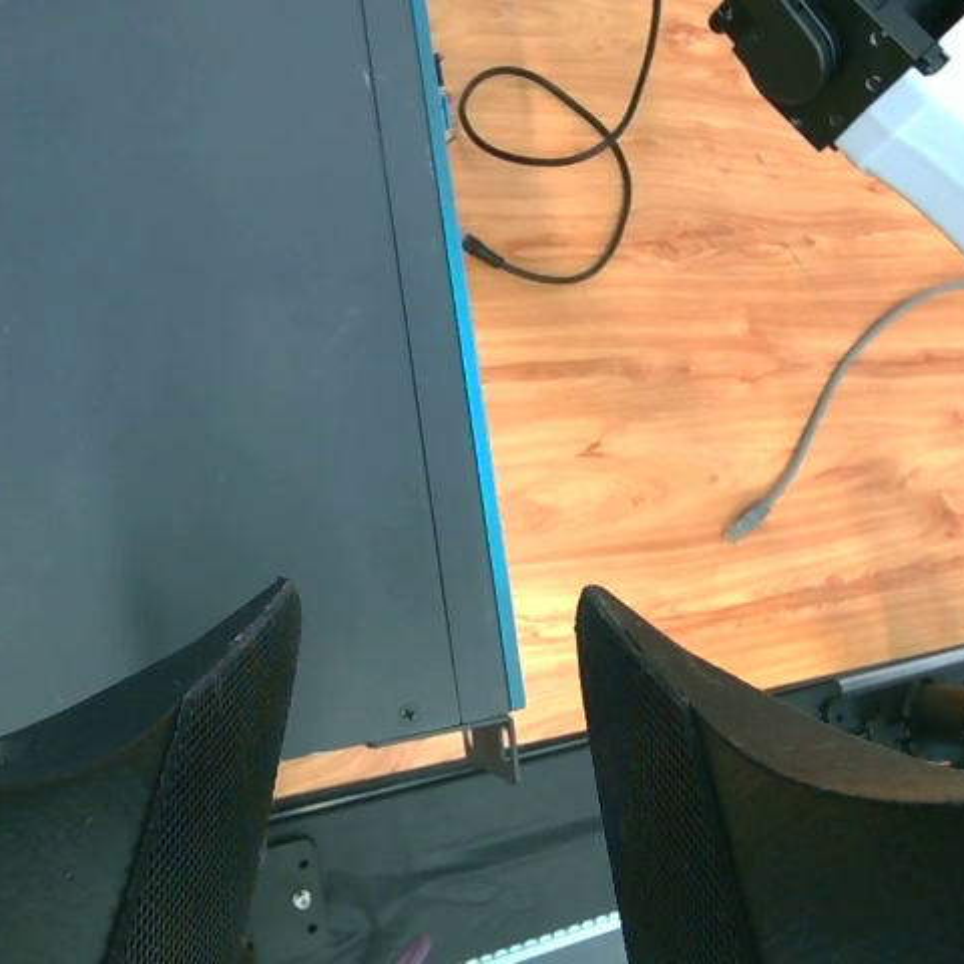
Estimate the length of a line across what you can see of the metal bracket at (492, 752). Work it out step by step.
Physical size ~ 1.7 cm
Opposite edges: (486, 723), (497, 776)
Size in pixels = sqrt((497 - 486)**2 + (776 - 723)**2) = 54 px
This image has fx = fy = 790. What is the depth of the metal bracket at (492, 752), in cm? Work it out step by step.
Depth = focal length * physical size / size in pixels = 790 * 1.7 / 54 = 24.9 cm
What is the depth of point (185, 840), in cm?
8.2
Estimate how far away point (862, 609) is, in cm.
66.1
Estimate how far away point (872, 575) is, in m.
0.668
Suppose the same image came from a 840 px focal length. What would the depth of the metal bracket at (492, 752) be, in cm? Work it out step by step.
Depth = focal length * physical size / size in pixels = 840 * 1.7 / 54 = 26.4 cm
